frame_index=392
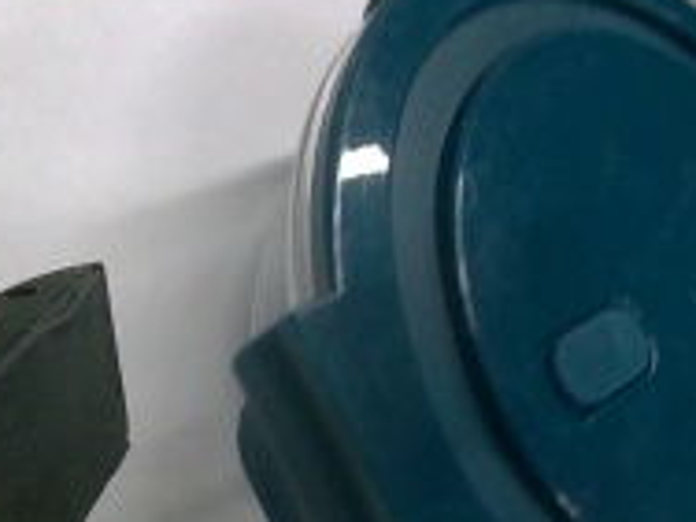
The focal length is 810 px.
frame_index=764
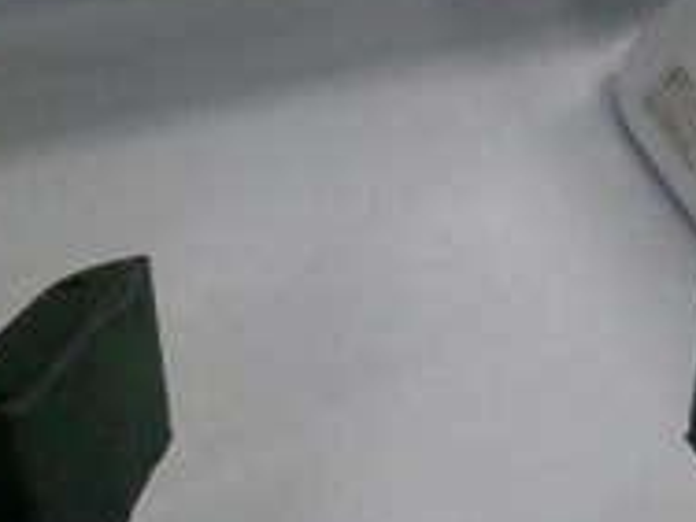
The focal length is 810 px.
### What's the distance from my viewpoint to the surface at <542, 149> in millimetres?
243 mm.

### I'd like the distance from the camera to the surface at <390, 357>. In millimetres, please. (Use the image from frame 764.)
190 mm.

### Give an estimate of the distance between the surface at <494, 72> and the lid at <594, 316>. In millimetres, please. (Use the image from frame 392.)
43 mm.

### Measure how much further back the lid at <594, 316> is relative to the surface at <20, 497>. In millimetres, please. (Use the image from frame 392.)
47 mm.

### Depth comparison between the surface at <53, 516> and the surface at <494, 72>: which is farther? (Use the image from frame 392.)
The surface at <494, 72>.

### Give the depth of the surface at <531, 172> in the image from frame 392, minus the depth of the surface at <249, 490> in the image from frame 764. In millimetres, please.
-34 mm.

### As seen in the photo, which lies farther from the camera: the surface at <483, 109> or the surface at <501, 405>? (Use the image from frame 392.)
The surface at <483, 109>.

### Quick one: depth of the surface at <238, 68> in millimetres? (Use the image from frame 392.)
198 mm.

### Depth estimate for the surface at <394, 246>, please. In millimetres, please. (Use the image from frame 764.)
206 mm.

